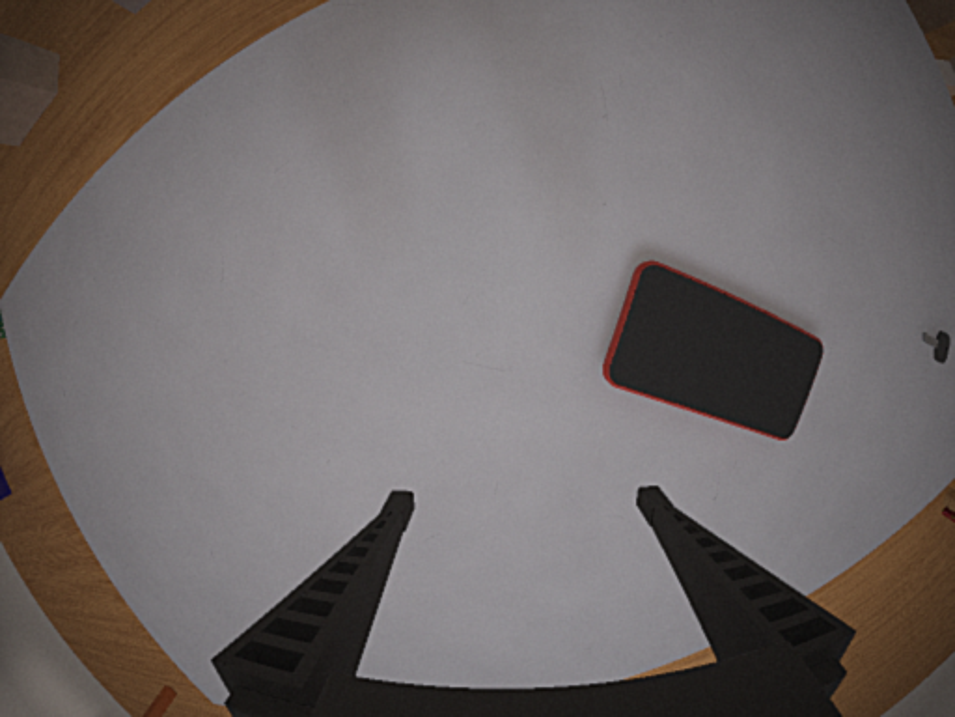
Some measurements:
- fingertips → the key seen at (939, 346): 38.3 cm.
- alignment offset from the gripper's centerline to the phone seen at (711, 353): Right 10.7 cm, up 4.5 cm.
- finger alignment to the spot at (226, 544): Left 21.6 cm, down 10.7 cm.
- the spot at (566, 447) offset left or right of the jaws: Right 2.8 cm.
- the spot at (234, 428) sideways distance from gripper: Left 18.2 cm.
